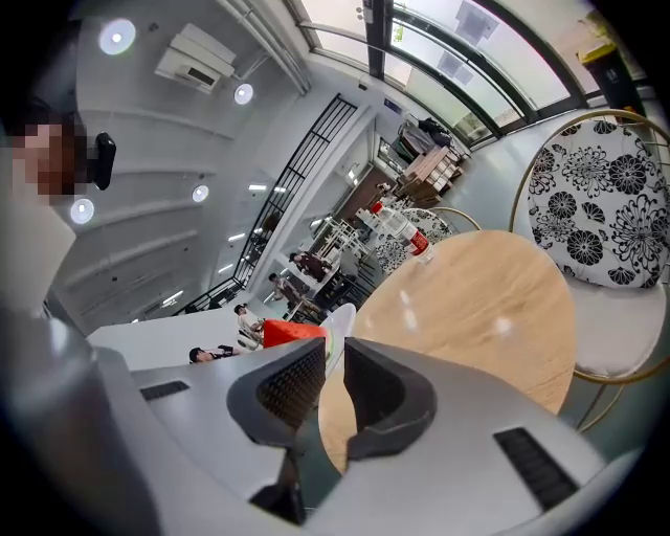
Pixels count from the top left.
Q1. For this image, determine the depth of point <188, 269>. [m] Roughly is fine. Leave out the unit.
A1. 4.6

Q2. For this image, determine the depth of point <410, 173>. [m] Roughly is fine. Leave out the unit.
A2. 2.4

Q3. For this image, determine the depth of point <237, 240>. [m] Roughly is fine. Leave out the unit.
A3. 5.2

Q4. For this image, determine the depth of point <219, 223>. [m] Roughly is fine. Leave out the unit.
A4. 4.5

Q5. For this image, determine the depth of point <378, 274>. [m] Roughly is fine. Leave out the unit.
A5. 2.8

